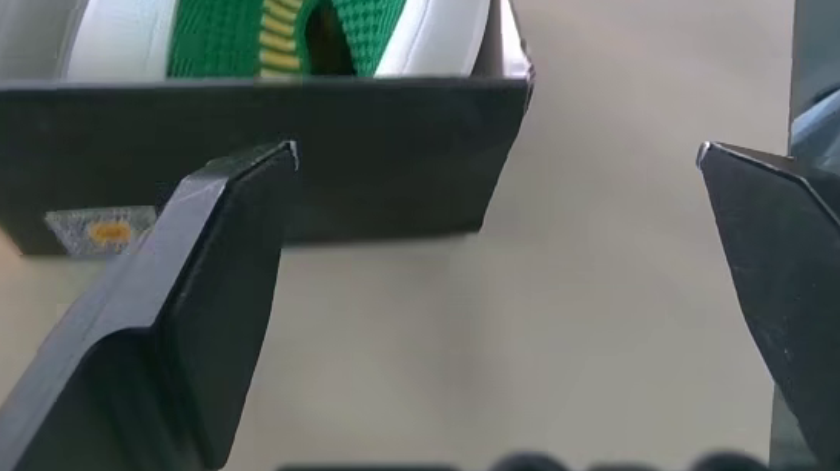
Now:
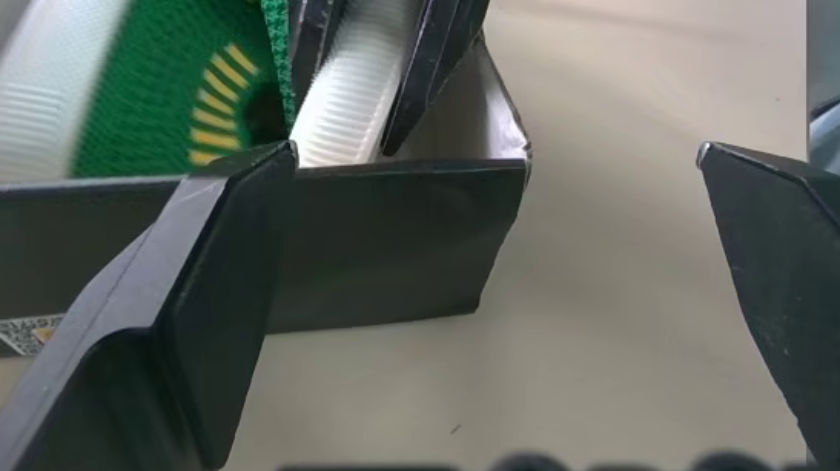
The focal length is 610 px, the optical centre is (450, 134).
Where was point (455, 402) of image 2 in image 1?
[455, 316]
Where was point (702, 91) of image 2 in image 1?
[693, 47]
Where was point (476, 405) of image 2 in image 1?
[475, 319]
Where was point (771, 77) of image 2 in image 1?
[760, 36]
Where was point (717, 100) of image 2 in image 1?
[708, 56]
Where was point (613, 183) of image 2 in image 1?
[606, 128]
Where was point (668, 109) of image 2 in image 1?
[660, 63]
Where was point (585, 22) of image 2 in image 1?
out of view
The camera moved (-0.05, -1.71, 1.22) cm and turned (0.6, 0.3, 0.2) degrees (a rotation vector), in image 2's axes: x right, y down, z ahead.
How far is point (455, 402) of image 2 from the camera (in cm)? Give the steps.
Same point in image 1: (455, 316)
Lens distortion: small
Without the rotation = (455, 316) rotated by (-0.6, -0.3, -0.2) degrees = (452, 323)
Disparity in y = 323 - 402 = -79 px
Pixels from centre = 323 - 134 = 189 px
Depth = (focal length · move down - pixels from centre · move ahead) / disparity = (610 · (-1.71) - 189 · 1.22) / (-79) = (-1043.1 - 230.58) / (-79) = -1273.68 / (-79) = 16.1 cm
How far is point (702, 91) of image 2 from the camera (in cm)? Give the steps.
Same point in image 1: (693, 47)
Lens distortion: small
Without the rotation = (693, 47) rotated by (-0.6, -0.3, -0.2) degrees = (689, 53)
Disparity in y = 53 - 91 = -38 px
Pixels from centre = 53 - 134 = -81 px
Depth = (focal length · move down - pixels from centre · move ahead) / disparity = (610 · (-1.71) - (-81) · 1.22) / (-38) = (-1043.1 - (-98.82)) / (-38) = -944.28 / (-38) = 24.8 cm
